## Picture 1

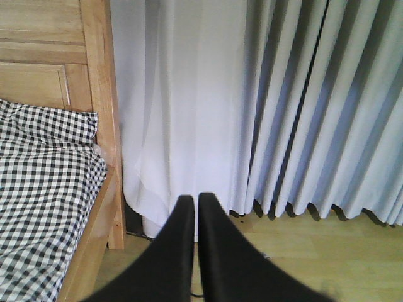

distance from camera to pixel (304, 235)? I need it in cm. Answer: 138.2
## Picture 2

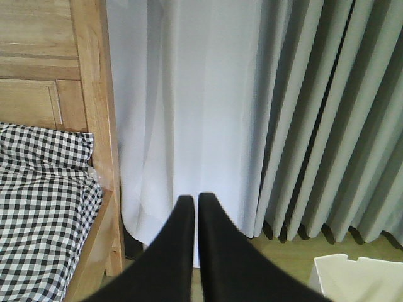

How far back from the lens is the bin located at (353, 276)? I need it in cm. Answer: 72.2
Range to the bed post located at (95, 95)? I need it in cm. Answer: 79.9
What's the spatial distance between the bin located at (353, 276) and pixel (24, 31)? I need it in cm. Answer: 94.9
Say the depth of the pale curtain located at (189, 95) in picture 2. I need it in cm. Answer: 88.9
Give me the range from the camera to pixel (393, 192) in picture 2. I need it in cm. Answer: 120.4
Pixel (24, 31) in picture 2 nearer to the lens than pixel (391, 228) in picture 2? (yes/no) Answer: yes
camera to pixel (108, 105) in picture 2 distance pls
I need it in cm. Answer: 81.4
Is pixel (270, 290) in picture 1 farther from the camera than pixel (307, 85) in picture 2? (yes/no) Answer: no
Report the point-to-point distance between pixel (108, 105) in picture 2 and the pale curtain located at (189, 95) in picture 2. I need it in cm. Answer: 22.6
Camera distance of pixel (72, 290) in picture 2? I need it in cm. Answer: 65.1
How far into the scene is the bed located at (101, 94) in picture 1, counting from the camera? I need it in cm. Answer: 91.8
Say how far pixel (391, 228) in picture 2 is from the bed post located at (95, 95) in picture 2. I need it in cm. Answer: 133.4
